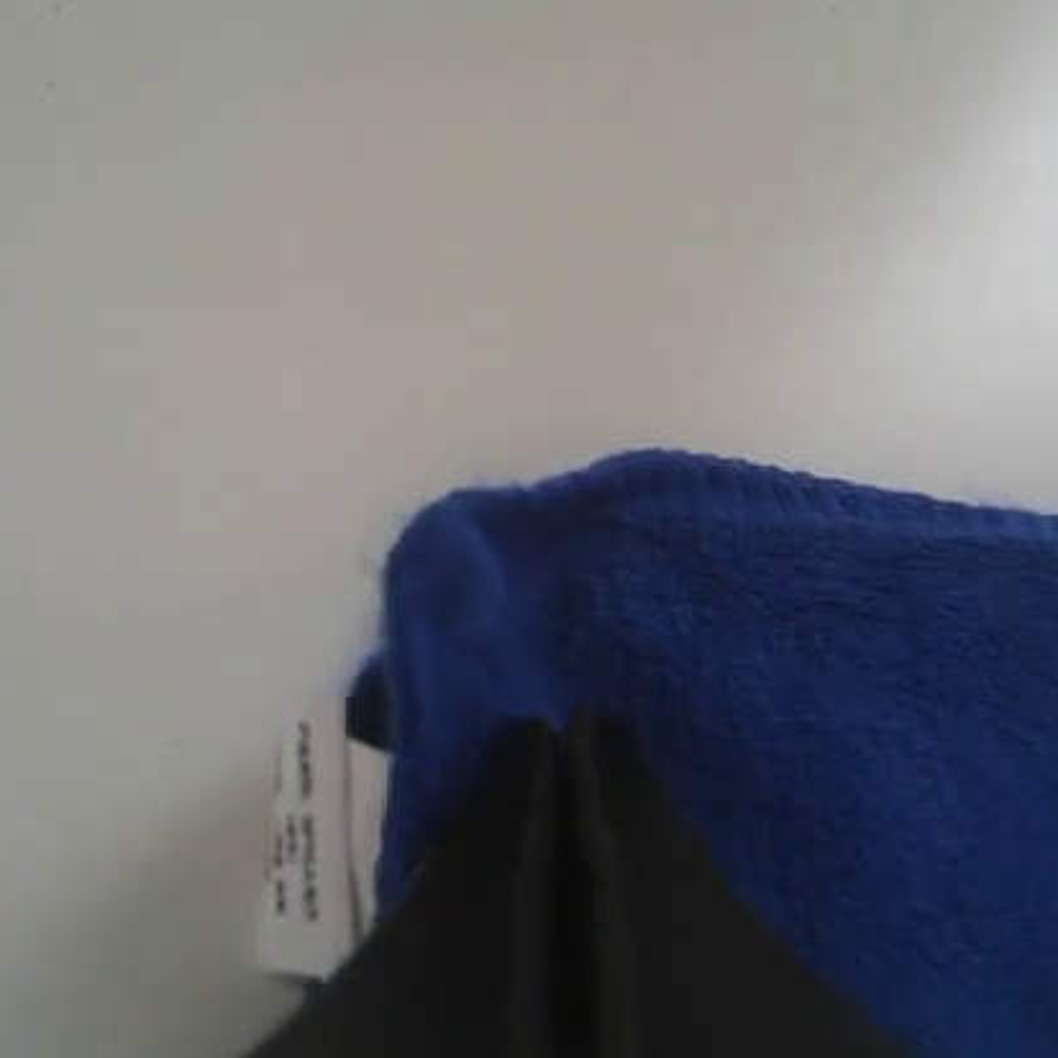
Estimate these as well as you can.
approx. length of the small white tag at 306,915	2.8 centimeters
